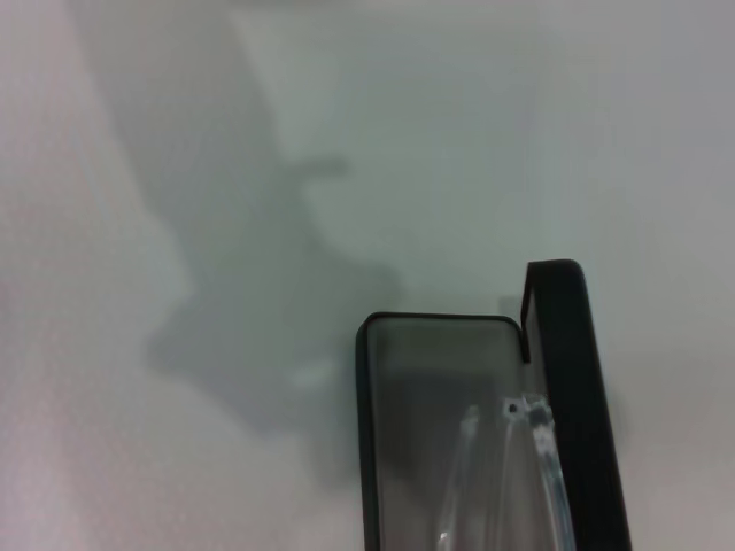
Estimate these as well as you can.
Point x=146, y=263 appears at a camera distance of 25.2 centimetres.
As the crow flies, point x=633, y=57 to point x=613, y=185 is 7.5 centimetres.
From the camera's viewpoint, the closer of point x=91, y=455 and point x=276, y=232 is point x=91, y=455.
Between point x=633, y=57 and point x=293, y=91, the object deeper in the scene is point x=633, y=57.
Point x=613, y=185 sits 31.8 centimetres from the camera.
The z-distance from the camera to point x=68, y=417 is 22.9 centimetres.
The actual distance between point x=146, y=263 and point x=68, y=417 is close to 5.8 centimetres.
